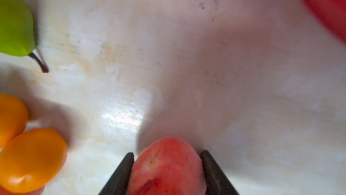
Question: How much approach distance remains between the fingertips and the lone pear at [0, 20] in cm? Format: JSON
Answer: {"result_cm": 1.3}

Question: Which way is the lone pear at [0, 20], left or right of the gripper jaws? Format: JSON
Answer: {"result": "left"}

